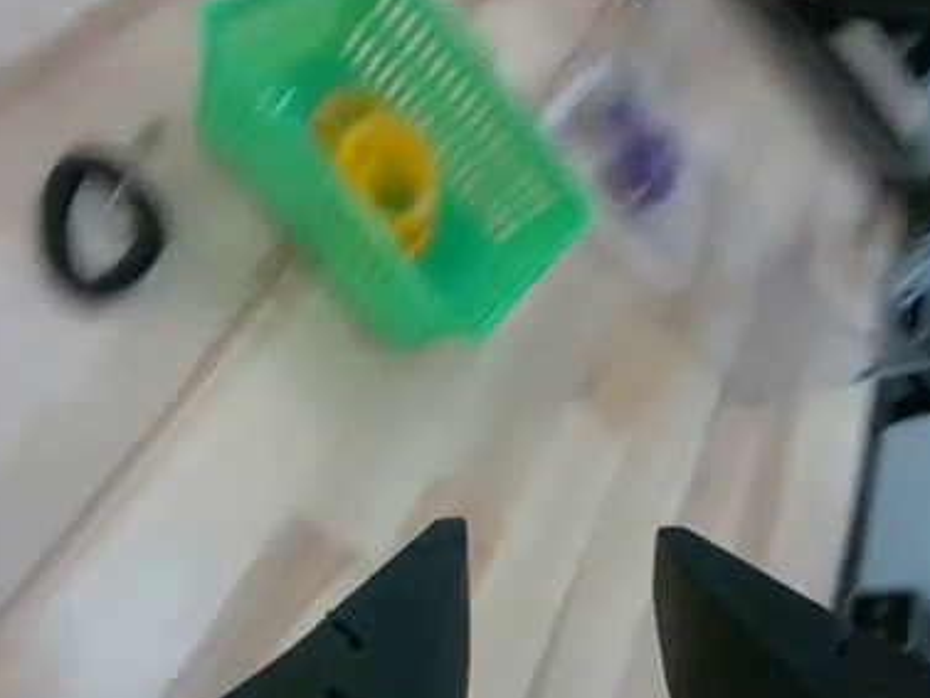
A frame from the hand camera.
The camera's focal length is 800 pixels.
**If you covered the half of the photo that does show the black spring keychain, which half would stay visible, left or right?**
right

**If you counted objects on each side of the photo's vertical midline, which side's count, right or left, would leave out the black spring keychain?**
right

